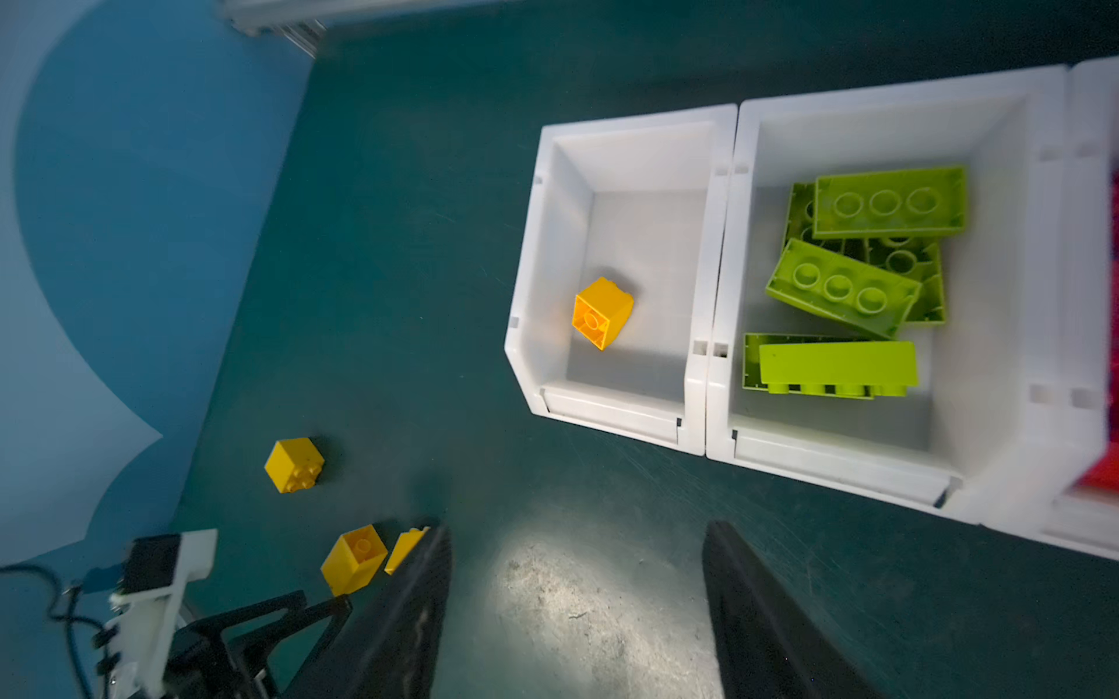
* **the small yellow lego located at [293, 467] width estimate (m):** 0.056
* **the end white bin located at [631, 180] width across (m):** 0.117
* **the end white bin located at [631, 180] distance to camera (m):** 0.285
